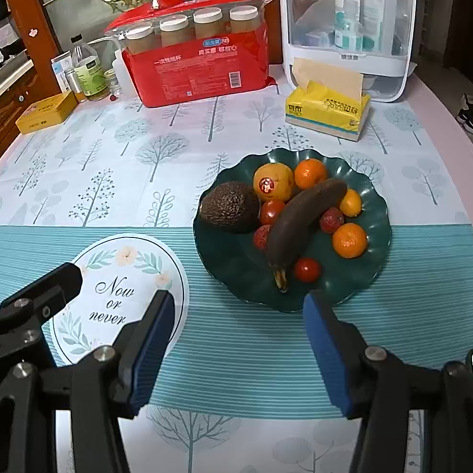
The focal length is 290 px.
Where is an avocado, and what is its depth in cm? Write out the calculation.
Position in the image: (230, 207)
Edge pixels: (200, 200), (259, 211)
Apparent size = sqrt((259 - 200)^2 + (211 - 200)^2) = 60 px
True size ≈ 6.9 cm
Depth = focal length * true size / apparent size = 290 * 6.9 / 60 = 33.4 cm
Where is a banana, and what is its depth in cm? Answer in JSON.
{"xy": [302, 221], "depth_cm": 30.3}
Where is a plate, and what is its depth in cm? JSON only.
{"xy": [374, 269], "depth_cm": 28.6}
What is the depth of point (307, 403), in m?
0.24
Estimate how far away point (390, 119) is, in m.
0.48
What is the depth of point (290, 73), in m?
0.52
